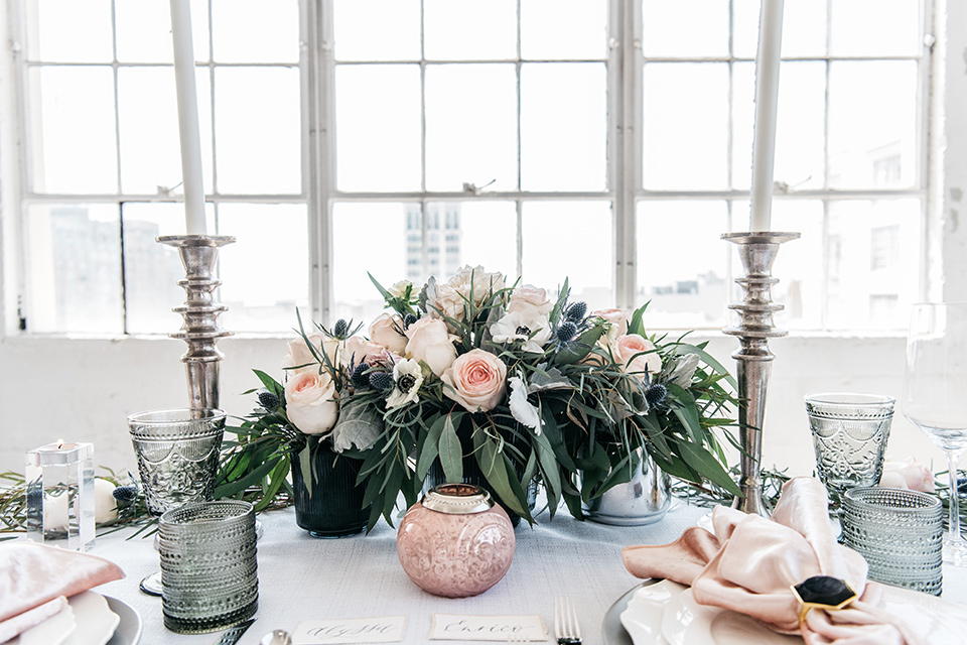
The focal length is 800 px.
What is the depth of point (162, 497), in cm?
77.3
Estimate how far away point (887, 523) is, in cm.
68.6
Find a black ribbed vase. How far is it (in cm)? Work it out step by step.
Position in the image: (329, 495)
Edge pixels: (318, 443), (338, 536)
Apparent span = √((338 - 318)² + (536 - 443)²) = 95 px
Actual span ≈ 10.4 cm
Distance from the camera = focal length · actual span / apparent span = 800 · 10.4 / 95 = 87.6 cm
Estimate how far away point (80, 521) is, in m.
0.817
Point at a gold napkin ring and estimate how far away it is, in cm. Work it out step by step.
Position in the image: (822, 595)
Edge pixels: (796, 599), (855, 592)
Apparent span = √((855 - 796)² + (599 - 592)²) = 59 px
Actual span ≈ 4.3 cm
Distance from the camera = focal length · actual span / apparent span = 800 · 4.3 / 59 = 58.3 cm
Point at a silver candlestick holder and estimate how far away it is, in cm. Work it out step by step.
Position in the image: (754, 354)
Edge pixels: (748, 511), (758, 233)
Apparent span = √((758 - 748)² + (511 - 233)²) = 278 px
Actual span ≈ 30.3 cm
Distance from the camera = focal length · actual span / apparent span = 800 · 30.3 / 278 = 87.2 cm
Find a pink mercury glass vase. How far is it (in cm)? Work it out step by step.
Position in the image: (455, 541)
Edge pixels: (396, 545), (513, 537)
Apparent span = √((513 - 396)² + (545 - 537)²) = 117 px
Actual span ≈ 10.3 cm
Distance from the camera = focal length · actual span / apparent span = 800 · 10.3 / 117 = 70.4 cm
